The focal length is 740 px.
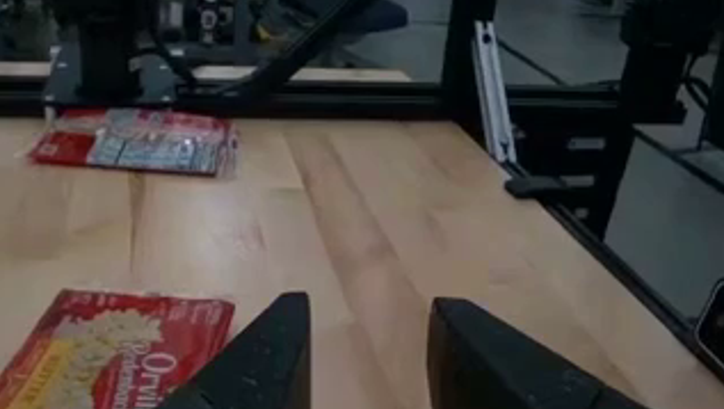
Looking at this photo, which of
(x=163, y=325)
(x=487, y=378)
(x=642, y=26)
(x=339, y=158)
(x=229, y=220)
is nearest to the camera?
(x=487, y=378)

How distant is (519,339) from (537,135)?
2.566 feet

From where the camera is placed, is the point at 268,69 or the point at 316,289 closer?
the point at 316,289

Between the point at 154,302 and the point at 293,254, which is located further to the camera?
the point at 293,254

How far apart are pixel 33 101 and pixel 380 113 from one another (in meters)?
0.350

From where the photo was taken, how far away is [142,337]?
408mm

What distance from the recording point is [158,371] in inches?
15.15

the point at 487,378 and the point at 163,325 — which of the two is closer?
the point at 487,378

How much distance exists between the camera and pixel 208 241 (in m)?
0.522

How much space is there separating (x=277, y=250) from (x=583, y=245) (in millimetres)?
238

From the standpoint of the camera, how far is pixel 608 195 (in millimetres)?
892

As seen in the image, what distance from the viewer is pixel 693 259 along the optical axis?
8.296ft

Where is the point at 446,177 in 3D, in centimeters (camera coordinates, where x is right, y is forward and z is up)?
(7.5, 67.5, 2.5)

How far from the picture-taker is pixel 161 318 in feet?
1.403

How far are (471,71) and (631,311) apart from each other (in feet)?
1.139

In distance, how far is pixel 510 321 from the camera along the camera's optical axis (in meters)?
0.477

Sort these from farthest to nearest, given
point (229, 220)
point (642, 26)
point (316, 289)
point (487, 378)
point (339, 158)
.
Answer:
point (642, 26), point (339, 158), point (229, 220), point (316, 289), point (487, 378)

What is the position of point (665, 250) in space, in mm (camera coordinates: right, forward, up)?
(1024, 2575, -155)

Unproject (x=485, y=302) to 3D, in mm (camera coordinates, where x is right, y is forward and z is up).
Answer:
(80, 493, -65)

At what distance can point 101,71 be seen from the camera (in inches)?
28.02

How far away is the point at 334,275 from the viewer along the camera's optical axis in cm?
50.0

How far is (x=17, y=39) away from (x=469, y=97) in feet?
9.238

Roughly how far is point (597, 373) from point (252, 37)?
2.629 metres
